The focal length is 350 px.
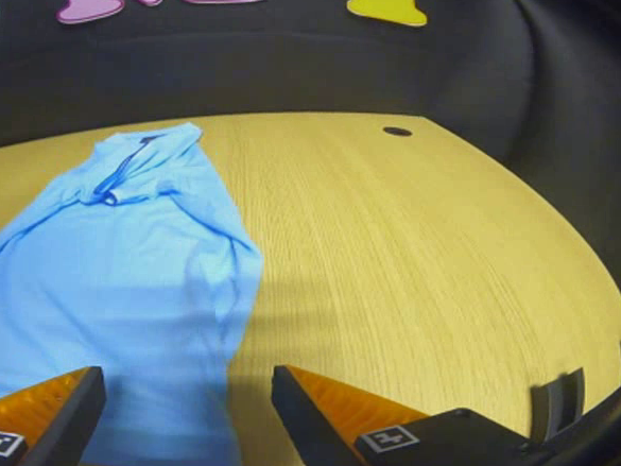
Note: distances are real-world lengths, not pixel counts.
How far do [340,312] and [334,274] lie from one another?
1.90 inches

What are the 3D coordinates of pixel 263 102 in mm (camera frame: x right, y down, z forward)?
(-83, -322, 691)

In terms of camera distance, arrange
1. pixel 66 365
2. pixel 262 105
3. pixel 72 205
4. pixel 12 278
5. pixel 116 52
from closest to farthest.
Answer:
pixel 66 365
pixel 12 278
pixel 72 205
pixel 116 52
pixel 262 105

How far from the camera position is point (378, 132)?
26.15 inches

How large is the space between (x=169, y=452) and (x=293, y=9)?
0.725m

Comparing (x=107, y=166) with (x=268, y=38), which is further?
(x=268, y=38)

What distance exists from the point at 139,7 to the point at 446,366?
705mm

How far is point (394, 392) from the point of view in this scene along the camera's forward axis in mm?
209

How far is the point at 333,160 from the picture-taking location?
523 millimetres

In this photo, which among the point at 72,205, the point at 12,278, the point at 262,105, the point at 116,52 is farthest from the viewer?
the point at 262,105

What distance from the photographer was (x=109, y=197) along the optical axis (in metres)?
0.370

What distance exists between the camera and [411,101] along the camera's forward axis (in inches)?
30.64

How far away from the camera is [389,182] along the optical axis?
0.478 meters

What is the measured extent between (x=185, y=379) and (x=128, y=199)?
27.9 cm

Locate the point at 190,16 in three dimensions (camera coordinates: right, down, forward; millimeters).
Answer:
(-170, -450, 473)

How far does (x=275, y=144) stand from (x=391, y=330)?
0.413 metres

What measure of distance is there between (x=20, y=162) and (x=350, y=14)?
759 millimetres

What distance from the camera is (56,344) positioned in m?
0.187

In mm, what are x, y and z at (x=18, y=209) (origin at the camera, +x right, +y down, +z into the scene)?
(-404, -42, 346)

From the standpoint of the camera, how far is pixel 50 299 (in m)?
0.220

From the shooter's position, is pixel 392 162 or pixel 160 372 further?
pixel 392 162

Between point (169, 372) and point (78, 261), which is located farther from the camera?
point (78, 261)

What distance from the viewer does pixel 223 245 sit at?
12.54 inches
